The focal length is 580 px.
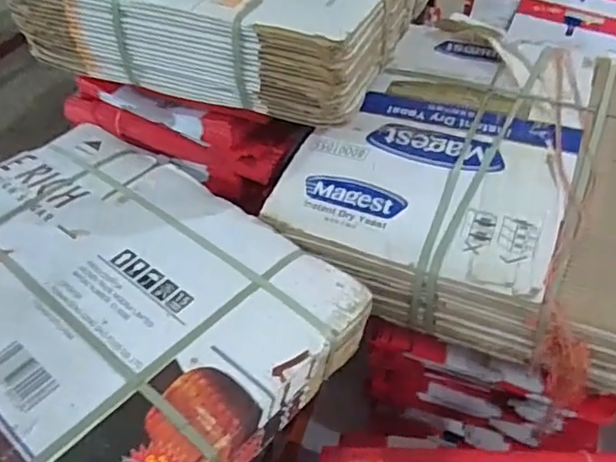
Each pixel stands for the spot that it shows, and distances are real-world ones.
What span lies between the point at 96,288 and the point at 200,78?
270 millimetres

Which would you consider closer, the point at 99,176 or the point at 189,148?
the point at 99,176

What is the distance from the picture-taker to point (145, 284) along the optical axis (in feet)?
1.90

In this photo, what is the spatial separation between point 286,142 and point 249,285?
271mm

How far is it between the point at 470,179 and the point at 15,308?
49.5 cm

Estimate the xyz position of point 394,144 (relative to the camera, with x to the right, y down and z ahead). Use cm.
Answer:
(10.5, -10.4, 70.2)

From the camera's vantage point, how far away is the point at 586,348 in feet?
1.82

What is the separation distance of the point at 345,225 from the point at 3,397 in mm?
361

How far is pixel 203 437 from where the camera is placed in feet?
1.51

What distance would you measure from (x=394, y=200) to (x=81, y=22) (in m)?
0.43

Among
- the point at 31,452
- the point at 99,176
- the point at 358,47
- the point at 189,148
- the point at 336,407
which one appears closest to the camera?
the point at 31,452

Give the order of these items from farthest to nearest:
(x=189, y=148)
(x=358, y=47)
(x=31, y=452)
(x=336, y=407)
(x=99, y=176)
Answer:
1. (x=336, y=407)
2. (x=189, y=148)
3. (x=99, y=176)
4. (x=358, y=47)
5. (x=31, y=452)

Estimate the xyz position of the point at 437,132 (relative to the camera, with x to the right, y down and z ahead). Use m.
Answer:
(0.159, -0.121, 0.712)

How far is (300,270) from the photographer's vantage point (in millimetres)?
595

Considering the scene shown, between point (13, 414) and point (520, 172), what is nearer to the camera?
point (13, 414)

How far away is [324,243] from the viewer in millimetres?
614

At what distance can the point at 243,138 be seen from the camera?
2.478 feet

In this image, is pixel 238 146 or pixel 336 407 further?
pixel 336 407

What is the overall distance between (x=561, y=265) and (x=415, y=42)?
1.472 ft

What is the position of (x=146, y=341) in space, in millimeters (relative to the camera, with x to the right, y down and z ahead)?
(-148, 101, 527)

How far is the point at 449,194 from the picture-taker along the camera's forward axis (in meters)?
0.64

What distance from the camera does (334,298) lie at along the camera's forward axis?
0.57 m

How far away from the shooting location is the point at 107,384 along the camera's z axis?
498mm
